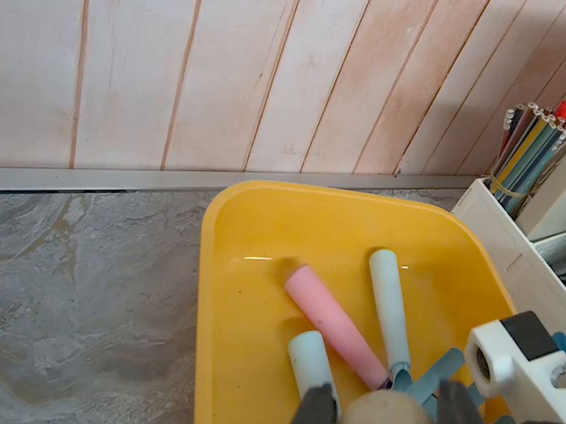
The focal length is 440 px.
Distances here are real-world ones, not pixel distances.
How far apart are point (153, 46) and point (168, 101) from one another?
4.8 cm

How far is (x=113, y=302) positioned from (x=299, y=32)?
23.5 centimetres

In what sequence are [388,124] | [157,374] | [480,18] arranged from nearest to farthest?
[157,374]
[480,18]
[388,124]

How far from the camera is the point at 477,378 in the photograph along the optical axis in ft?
0.82

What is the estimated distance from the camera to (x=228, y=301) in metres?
0.34

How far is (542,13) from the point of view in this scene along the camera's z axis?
0.42 metres

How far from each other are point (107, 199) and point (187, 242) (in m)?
0.07

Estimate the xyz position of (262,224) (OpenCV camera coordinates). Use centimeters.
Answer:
(-1.2, 0.7, 34.7)

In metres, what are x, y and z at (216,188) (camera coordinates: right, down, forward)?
(-0.057, -0.023, 0.437)

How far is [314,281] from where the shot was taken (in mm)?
342

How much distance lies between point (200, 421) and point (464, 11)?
0.39 metres

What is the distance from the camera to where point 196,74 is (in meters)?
0.38

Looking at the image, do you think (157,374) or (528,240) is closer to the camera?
(157,374)

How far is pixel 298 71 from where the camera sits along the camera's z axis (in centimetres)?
40.0

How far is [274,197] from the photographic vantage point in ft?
1.10

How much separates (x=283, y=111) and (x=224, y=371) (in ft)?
0.73

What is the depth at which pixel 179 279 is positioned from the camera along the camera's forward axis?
0.36 m

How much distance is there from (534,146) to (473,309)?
0.14 m

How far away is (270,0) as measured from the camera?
346mm

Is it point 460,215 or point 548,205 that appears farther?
point 460,215

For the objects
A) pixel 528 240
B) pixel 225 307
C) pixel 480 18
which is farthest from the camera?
pixel 480 18

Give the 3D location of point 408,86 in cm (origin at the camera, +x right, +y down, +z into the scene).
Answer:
(13.6, -12.8, 45.1)

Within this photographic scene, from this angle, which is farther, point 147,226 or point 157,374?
point 147,226
